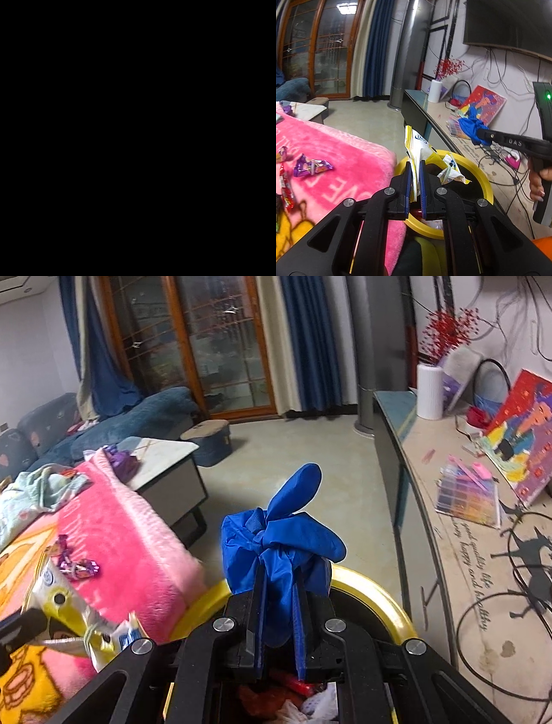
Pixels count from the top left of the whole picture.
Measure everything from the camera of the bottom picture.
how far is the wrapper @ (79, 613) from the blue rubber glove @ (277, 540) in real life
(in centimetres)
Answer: 13 cm.
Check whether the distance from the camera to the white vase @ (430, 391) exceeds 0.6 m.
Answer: Yes.
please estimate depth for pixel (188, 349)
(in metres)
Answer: 2.12 m.
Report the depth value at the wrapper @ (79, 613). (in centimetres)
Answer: 12 cm.
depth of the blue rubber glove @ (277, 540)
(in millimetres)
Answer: 117 mm.
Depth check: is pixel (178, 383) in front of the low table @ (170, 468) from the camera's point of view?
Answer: No.
